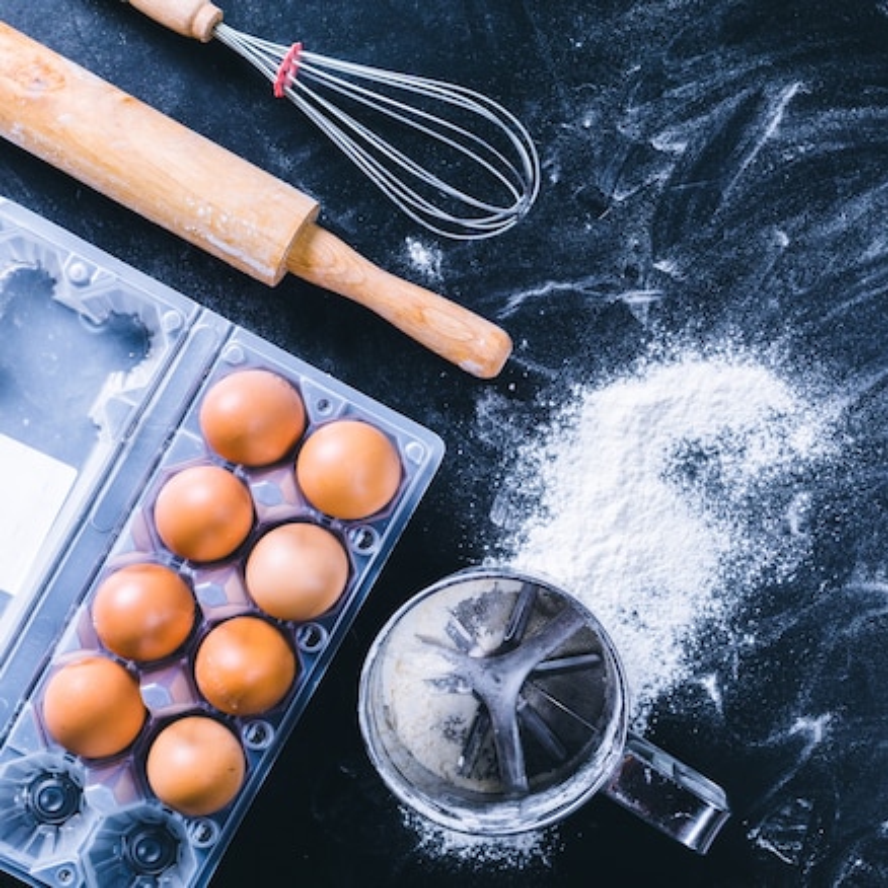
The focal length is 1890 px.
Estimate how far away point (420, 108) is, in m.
0.851
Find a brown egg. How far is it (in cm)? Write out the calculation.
Position in the image: (252, 416)
Edges: (199, 418), (303, 416)
Apparent span = √((303 - 199)² + (418 - 416)²) = 104 px
Physical span ≈ 4.2 cm
Distance from the camera = focal length · physical span / apparent span = 1890 · 4.2 / 104 = 76.3 cm
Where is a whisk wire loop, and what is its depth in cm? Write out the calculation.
Position in the image: (404, 100)
Edges: (217, 27), (530, 205)
Apparent span = √((530 - 217)² + (205 - 27)²) = 360 px
Physical span ≈ 16.1 cm
Distance from the camera = focal length · physical span / apparent span = 1890 · 16.1 / 360 = 84.5 cm
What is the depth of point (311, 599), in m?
0.773
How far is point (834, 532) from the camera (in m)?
0.854
